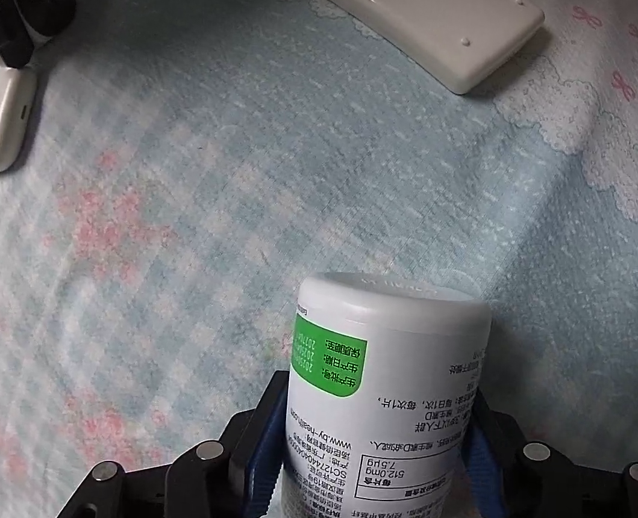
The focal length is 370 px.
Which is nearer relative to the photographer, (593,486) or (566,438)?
(593,486)

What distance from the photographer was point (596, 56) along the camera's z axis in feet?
0.36

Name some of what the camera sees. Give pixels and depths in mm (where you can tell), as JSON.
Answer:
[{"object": "white supplement bottle", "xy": [384, 418], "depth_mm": 72}, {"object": "blue-checked bedspread", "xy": [163, 207], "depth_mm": 128}, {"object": "white earbud case", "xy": [6, 118]}]

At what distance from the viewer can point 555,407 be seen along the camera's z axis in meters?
0.11

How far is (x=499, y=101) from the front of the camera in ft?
0.38

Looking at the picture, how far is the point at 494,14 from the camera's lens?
0.10 meters

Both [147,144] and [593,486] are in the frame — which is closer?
[593,486]

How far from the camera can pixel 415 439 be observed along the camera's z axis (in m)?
0.07

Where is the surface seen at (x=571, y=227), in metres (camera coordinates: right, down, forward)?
(0.089, -0.013, 0.110)

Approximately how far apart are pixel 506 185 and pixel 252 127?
0.298 ft

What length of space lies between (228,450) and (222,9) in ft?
0.53

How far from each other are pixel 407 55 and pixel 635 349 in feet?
0.48

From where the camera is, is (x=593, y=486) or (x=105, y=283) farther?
(x=105, y=283)

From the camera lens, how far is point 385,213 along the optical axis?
0.392 ft

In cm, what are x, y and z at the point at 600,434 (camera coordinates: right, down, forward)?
(11.0, 7.0, 10.4)

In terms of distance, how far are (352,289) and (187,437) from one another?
0.10 metres

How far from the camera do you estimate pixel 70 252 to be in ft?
0.44

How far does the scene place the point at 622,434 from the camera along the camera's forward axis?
10.2 centimetres
